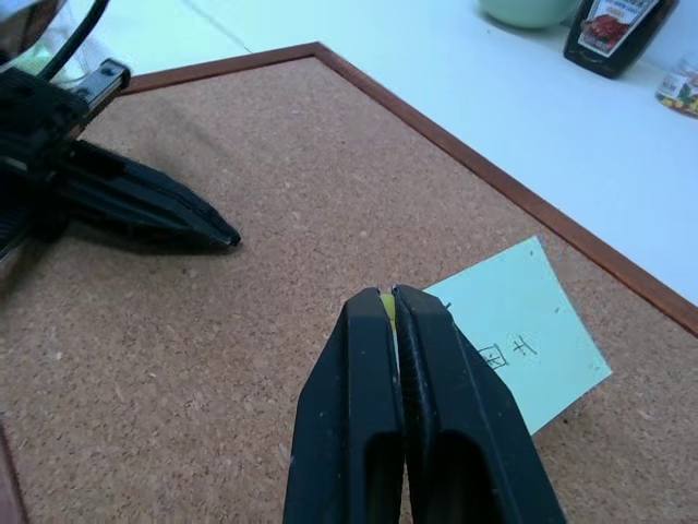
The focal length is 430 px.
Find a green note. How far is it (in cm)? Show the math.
Pixel: (522, 333)
Opposite edges: (480, 262), (580, 398)
Size in pixels = √((580 − 480)² + (398 − 262)²) = 169 px
Actual size ≈ 5.5 cm
Distance from the camera = focal length × actual size / size in pixels = 430 × 5.5 / 169 = 14.0 cm
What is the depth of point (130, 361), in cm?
16.2
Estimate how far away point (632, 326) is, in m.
0.207
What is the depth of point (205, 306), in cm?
18.3
